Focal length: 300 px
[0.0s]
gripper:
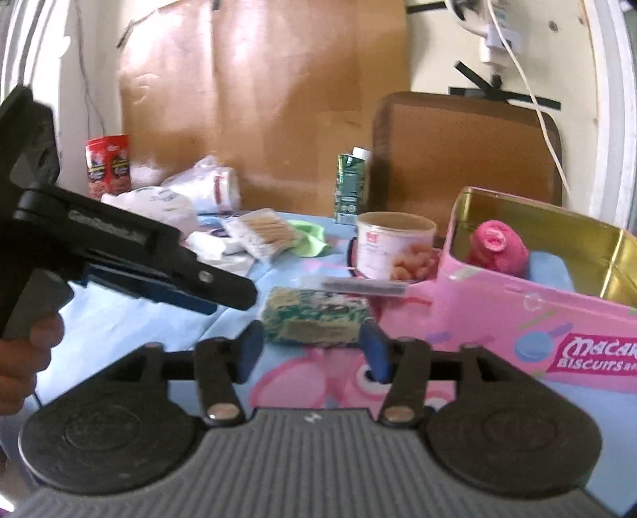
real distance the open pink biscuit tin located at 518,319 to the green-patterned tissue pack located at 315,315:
12.8cm
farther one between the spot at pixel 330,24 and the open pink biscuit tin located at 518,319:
The spot at pixel 330,24
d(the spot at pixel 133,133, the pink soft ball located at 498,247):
81.5cm
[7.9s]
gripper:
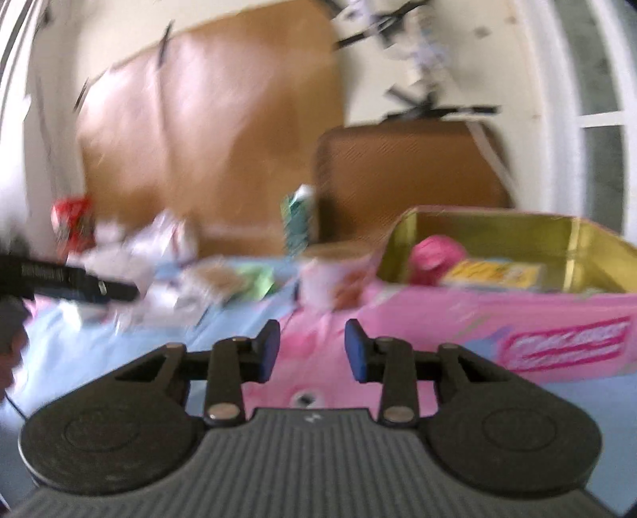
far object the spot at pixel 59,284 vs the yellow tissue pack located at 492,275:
The yellow tissue pack located at 492,275
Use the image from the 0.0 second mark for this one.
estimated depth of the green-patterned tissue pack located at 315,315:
18.8cm
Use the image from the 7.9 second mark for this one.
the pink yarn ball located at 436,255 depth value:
26.3cm
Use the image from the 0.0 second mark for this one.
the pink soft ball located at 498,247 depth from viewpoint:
23.0cm
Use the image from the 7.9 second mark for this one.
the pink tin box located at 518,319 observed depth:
14.2cm
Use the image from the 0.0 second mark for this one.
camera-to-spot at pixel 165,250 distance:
11.1cm
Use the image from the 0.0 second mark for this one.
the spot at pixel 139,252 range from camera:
10.6cm
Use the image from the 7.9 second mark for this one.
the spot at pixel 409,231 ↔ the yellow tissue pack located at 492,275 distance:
20.3cm
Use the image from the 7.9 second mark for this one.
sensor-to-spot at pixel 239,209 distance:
56.7cm
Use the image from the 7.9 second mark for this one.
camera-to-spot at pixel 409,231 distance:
41.5cm
